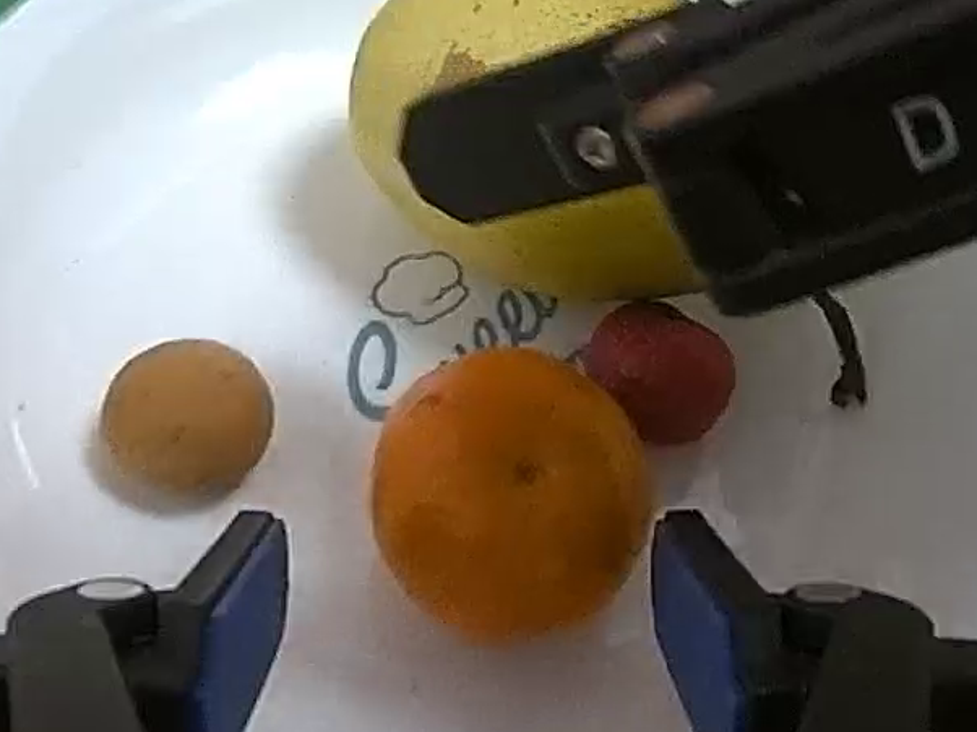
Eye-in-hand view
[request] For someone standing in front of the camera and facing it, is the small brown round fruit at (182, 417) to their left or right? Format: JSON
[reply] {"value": "right"}
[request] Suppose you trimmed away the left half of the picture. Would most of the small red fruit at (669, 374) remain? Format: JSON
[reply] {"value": "yes"}
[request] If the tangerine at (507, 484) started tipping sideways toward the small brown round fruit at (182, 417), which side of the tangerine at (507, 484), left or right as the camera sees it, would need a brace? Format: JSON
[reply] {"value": "left"}
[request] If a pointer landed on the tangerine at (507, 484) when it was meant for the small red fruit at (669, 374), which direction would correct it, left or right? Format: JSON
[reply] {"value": "right"}
